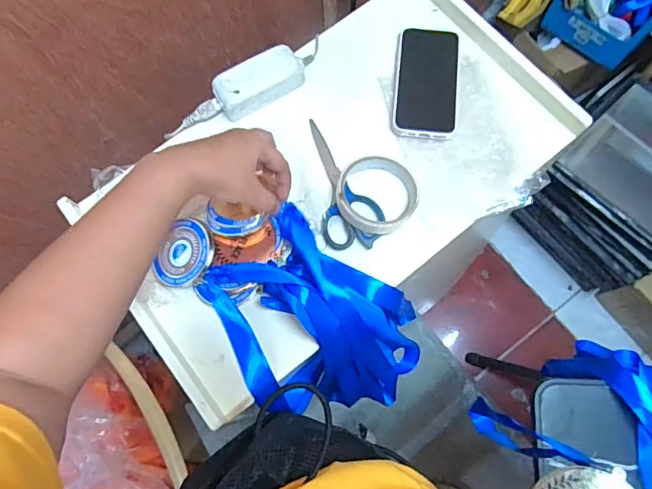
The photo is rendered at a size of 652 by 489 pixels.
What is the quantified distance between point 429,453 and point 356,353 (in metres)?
0.81

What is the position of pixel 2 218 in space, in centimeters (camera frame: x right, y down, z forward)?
(-48.1, -3.8, 72.1)

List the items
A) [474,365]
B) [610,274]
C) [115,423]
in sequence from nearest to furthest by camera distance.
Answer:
[115,423] < [610,274] < [474,365]

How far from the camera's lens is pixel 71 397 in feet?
1.10

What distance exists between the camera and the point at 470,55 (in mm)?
595

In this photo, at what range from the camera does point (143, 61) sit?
68.1 cm

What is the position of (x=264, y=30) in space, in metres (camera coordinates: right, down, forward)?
(-0.101, -0.354, 0.799)

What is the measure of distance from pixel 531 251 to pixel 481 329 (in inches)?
9.75

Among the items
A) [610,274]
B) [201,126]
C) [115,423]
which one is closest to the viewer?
[201,126]

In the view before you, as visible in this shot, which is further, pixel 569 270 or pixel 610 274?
pixel 569 270

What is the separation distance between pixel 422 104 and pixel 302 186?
0.565ft

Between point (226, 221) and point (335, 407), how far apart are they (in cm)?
79.1

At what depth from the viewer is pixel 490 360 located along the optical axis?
1274 mm

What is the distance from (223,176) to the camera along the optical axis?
1.415 ft

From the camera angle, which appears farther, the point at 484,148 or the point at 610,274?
the point at 610,274

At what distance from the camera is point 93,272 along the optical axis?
0.35 metres

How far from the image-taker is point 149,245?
387 mm

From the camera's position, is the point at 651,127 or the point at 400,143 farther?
the point at 651,127

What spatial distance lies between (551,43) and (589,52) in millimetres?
88

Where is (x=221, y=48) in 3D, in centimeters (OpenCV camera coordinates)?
(-16.5, -30.9, 76.5)

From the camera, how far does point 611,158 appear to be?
1485mm

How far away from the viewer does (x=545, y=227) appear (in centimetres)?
124.2

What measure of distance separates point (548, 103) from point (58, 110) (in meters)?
0.61
